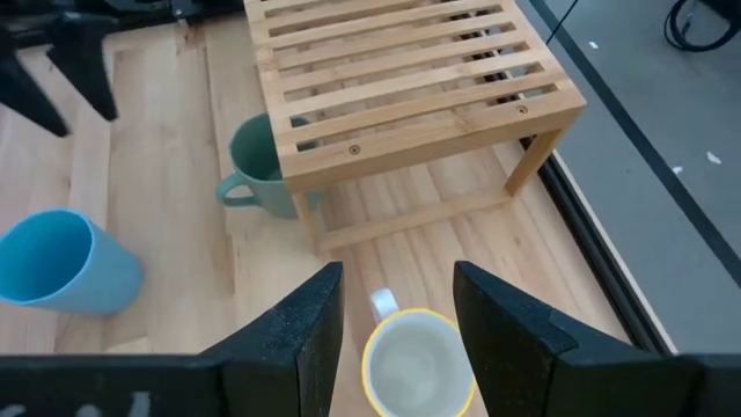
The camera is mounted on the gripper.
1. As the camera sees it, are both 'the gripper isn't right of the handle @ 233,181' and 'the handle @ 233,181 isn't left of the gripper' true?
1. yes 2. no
2
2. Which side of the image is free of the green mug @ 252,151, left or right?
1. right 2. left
1
